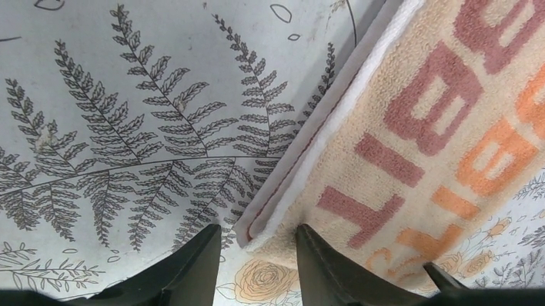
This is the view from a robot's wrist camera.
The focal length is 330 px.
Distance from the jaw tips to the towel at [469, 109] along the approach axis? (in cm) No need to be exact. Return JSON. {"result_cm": 4}
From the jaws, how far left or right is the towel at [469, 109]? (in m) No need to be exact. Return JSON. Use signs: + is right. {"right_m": 0.09}
